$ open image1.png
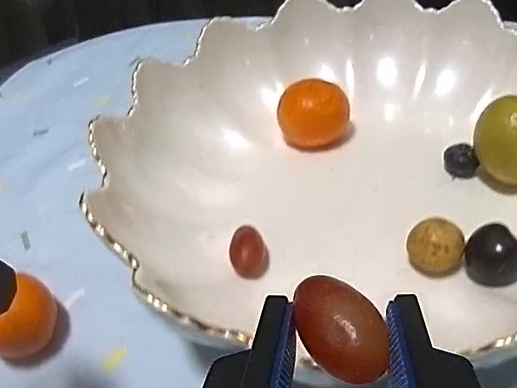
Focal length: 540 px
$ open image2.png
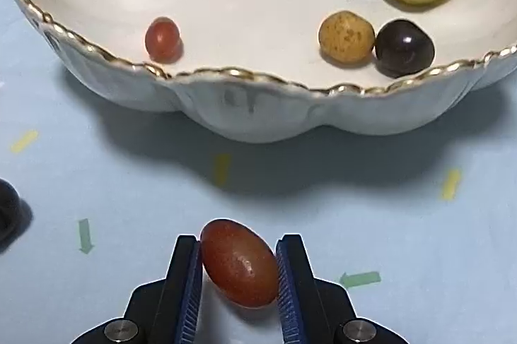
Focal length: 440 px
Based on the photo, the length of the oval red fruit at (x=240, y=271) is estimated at 29 millimetres.
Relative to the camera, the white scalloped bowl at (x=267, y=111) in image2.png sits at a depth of 126 millimetres.
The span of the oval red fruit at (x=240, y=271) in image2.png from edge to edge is 18 millimetres.
